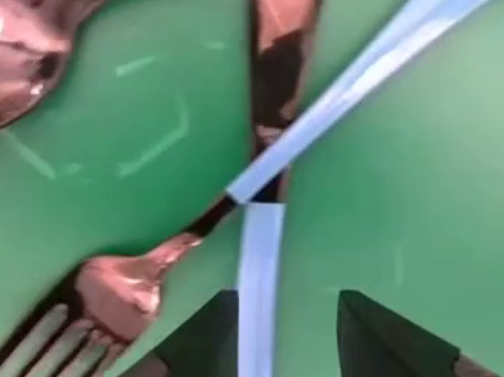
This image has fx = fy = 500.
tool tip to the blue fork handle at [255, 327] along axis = 0.8 inches.
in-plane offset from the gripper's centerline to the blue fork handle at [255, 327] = 0.3 inches left, 0.7 inches down.
